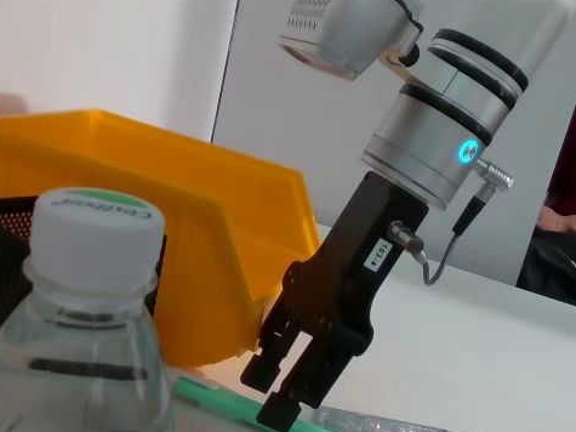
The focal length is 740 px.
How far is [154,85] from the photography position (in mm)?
754

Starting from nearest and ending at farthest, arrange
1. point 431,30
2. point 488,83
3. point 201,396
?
1. point 488,83
2. point 201,396
3. point 431,30

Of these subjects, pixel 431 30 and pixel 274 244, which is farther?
pixel 431 30

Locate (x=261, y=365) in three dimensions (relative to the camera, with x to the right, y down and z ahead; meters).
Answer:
(-0.016, 0.090, 0.442)

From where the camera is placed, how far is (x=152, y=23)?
0.717m

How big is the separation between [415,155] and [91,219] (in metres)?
0.232

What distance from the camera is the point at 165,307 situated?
1.516ft

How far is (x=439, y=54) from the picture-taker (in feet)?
1.266

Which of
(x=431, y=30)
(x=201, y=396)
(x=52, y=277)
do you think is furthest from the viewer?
(x=431, y=30)

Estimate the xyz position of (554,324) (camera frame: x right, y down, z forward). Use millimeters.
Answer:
(263, 107, 722)

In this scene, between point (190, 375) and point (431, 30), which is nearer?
point (190, 375)

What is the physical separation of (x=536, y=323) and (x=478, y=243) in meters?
0.149

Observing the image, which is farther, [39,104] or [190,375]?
[39,104]

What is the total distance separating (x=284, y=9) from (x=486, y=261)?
0.370 meters

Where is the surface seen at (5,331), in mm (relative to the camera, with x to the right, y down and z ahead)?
(-73, 30, 194)

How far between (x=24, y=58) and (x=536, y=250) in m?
1.473

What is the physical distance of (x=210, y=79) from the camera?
33.99 inches

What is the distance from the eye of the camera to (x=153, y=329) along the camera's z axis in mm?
204

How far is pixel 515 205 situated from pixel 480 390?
1.072ft

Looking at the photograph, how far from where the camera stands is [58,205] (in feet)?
0.597

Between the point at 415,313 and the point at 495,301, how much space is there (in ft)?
0.412

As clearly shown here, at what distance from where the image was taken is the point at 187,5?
30.23 inches

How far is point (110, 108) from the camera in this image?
2.279 ft
